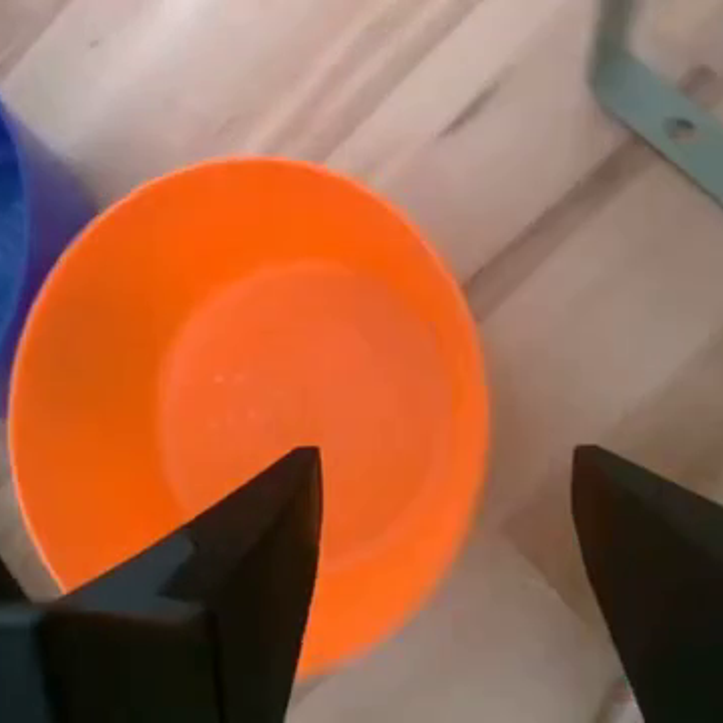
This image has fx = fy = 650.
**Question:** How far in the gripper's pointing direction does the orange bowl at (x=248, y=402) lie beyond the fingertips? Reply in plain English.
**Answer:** To be level with the orange bowl at (x=248, y=402), the gripper must still advance 0.074 m.

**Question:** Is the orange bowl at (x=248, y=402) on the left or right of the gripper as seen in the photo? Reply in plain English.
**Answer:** Compared with the jaws, the orange bowl at (x=248, y=402) is off to the left.

